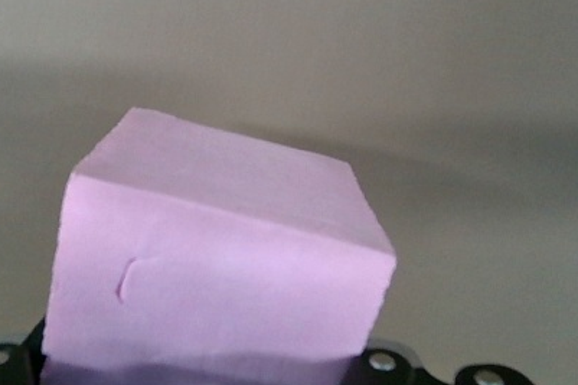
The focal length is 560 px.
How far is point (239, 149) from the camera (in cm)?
14.9
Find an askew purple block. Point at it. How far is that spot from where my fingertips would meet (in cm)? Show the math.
Where the fingertips would meet: pixel (204, 321), depth ≈ 16.4 cm
Askew purple block: pixel (224, 268), depth ≈ 10.7 cm
Ahead = object depth - fingertip depth = 10.7 - 16.4 = -5.7 cm
Right of the fingertips ≈ 0.7 cm
Down from the fingertips ≈ -3.2 cm
Distance = √(ahead² + right² + down²) = √((-5.7)² + 0.7² + (-3.2)²) = 6.6 cm
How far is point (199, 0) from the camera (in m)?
0.207
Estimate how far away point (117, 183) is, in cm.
10.4
